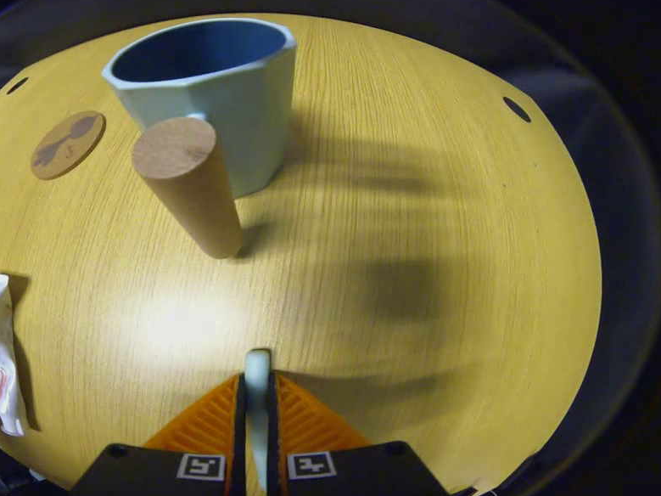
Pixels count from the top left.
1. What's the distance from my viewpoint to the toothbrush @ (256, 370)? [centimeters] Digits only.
11.7
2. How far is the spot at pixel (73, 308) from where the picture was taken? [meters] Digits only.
0.104
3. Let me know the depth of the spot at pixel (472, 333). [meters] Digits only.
0.155
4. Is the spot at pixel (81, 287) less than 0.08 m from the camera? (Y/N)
N
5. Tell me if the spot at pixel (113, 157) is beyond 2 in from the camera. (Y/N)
Y
